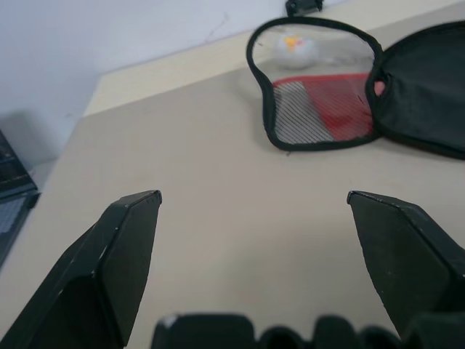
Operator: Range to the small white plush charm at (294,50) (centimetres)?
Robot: 38.2 centimetres
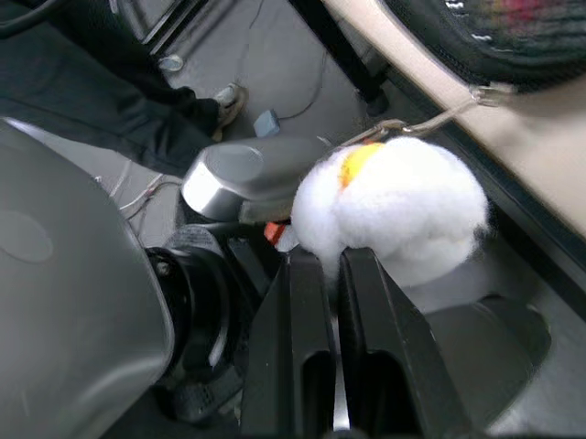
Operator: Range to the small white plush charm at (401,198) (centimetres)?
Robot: 8.7 centimetres
